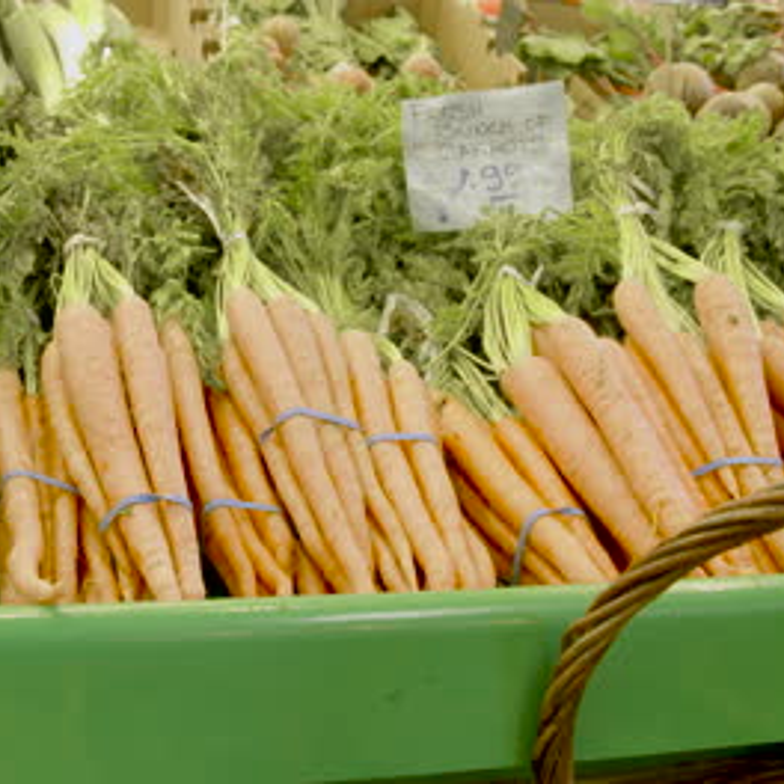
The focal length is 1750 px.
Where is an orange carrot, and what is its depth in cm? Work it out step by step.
Position in the image: (158, 432)
Edges: (126, 295), (194, 598)
Size in pixels = √((194 - 126)² + (598 - 295)²) = 311 px
Real size ≈ 19.2 cm
Depth = focal length × real size / size in pixels = 1750 × 19.2 / 311 = 108.0 cm
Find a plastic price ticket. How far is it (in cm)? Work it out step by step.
Position in the image: (485, 155)
Edges: (408, 176), (565, 135)
Size in pixels = √((565 - 408)² + (176 - 135)²) = 162 px
Real size ≈ 12.0 cm
Depth = focal length × real size / size in pixels = 1750 × 12.0 / 162 = 129.6 cm
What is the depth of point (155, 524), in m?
1.024
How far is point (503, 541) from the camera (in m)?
1.103
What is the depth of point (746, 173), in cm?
133.2
